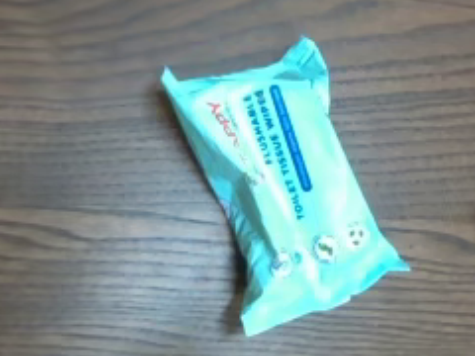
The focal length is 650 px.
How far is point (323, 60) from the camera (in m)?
0.334
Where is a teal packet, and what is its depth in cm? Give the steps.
Location: (254, 111)
Edges: (251, 70), (329, 307)
Size in pixels = √((329 − 251)² + (307 − 70)²) = 250 px
Physical size ≈ 11.3 cm
Distance = focal length × physical size ÷ size in pixels = 650 × 11.3 ÷ 250 = 29.4 cm
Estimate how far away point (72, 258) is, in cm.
29.1
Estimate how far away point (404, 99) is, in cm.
34.2
